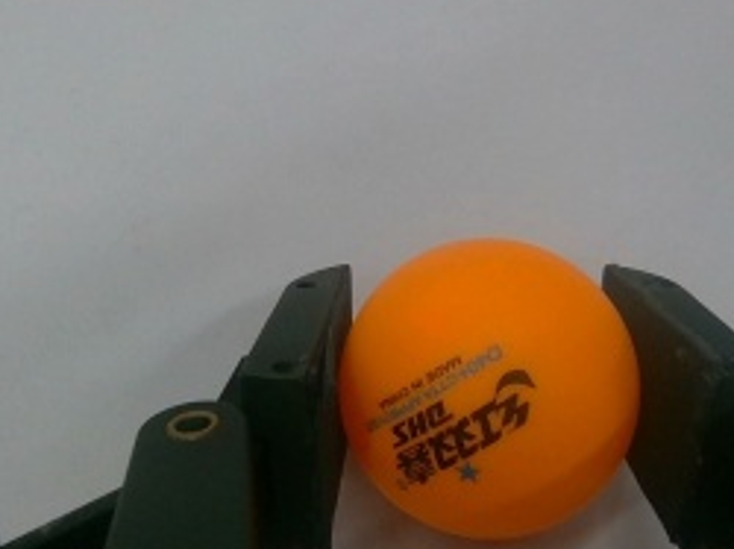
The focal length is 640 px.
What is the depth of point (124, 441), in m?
0.11
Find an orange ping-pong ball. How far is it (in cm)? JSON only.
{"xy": [488, 388], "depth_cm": 6.0}
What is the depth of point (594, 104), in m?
0.14
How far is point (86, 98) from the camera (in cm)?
14.4
